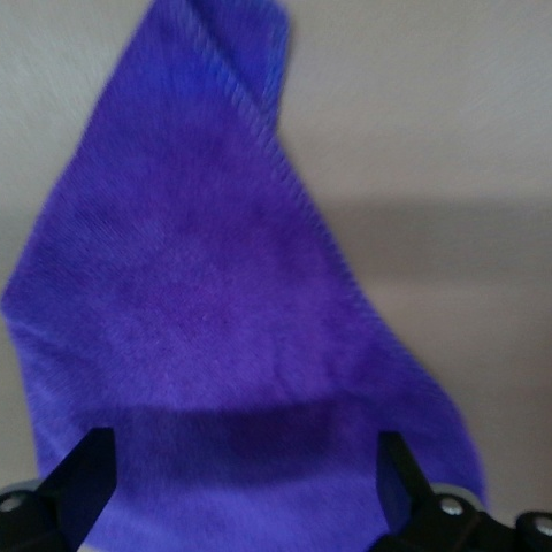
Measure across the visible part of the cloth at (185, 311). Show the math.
Physical size: about 13.4 cm
Opposite edges: (23, 382), (336, 245)
Size in the image = sqrt((336 - 23)^2 + (382 - 245)^2) = 342 px
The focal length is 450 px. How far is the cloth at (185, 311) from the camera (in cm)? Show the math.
Depth = focal length * physical size / size in the image = 450 * 13.4 / 342 = 17.6 cm
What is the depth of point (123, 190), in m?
0.159
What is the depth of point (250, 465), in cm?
17.7
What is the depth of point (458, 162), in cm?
15.8
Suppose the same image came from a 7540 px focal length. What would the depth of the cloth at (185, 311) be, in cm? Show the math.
Depth = focal length * physical size / size in the image = 7540 * 13.4 / 342 = 295.4 cm
